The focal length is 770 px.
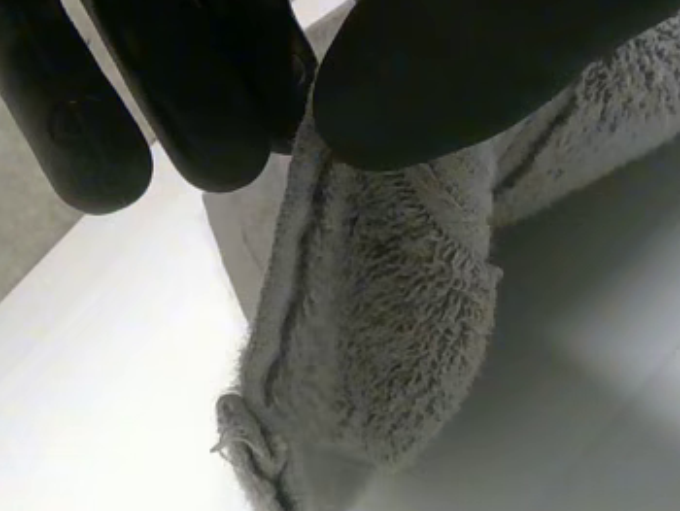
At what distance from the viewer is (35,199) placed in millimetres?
640

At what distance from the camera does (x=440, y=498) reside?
21.3 centimetres

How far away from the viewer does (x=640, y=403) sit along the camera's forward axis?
19.3 centimetres

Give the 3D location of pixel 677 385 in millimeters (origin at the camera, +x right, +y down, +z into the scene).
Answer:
(81, 31, 191)

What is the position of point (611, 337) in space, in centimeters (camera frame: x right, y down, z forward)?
(7.3, 2.2, 21.0)

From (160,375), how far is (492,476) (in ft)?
0.674

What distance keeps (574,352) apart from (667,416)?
1.29 inches

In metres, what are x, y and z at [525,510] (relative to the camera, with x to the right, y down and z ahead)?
(0.046, 0.062, 0.195)

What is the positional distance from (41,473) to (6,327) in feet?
0.797

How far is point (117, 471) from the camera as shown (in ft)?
1.109

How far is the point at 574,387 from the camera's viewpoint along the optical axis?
20.8cm

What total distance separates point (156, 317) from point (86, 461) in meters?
0.086

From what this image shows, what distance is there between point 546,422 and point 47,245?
1.795 feet

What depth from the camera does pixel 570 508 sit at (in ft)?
0.617

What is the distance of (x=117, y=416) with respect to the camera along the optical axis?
369 mm

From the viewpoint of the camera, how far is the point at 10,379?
19.80 inches

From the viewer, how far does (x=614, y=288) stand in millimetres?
220
